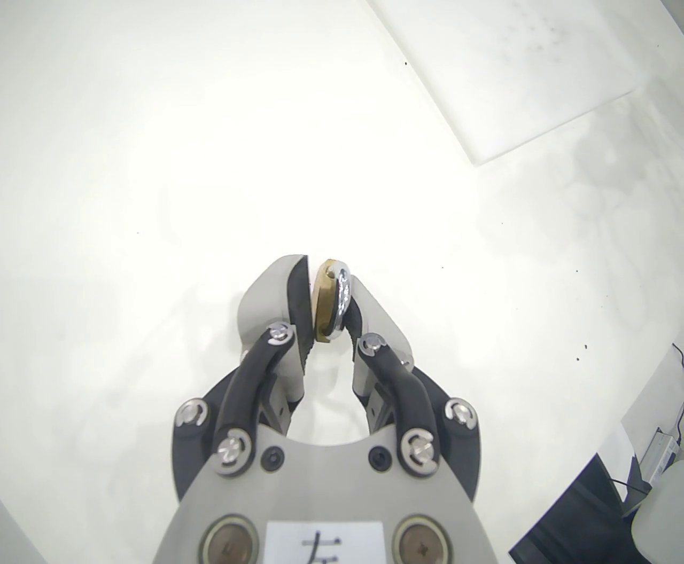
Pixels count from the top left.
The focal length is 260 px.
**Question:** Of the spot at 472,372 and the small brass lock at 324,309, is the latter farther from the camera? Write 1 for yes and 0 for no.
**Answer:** 0

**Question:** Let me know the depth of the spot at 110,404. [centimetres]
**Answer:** Somewhere near 13.7 cm.

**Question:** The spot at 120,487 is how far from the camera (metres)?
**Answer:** Its depth is about 0.134 m.

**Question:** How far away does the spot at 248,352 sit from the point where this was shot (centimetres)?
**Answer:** It's roughly 8.3 cm from the lens.

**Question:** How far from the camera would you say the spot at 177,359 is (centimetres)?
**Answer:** Its depth is about 14.6 cm.

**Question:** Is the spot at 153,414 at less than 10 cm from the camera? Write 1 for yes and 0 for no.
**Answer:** 0

